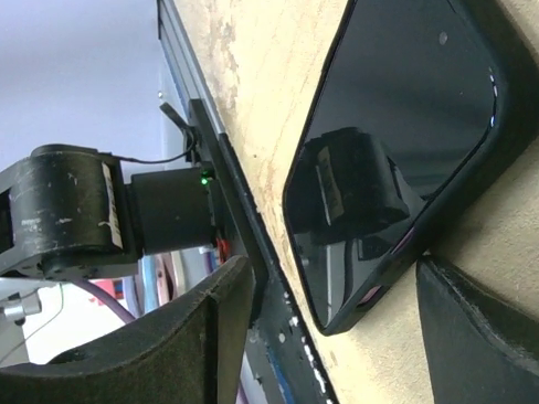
Q: how far is the phone at (404, 97) off the gripper centerline, left or right? Tell me briefly.
A: Looks like 1.9 cm to the right.
Q: The phone at (404, 97): how far in front of the fingers, along the direction the hand points? Tell me briefly.
A: 2.3 cm forward.
